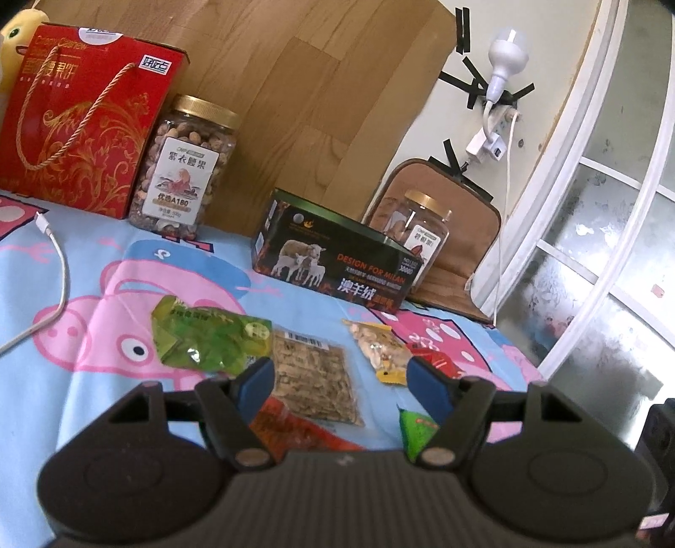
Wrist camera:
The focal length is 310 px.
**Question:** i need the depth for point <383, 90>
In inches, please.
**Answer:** 17.6 inches

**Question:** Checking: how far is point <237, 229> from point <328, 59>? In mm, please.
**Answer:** 307 millimeters

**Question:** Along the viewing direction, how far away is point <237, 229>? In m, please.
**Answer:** 0.471 meters

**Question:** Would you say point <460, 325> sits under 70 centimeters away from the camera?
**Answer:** Yes

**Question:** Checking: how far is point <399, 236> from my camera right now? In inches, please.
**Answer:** 19.9 inches

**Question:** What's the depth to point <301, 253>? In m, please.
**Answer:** 0.343 meters

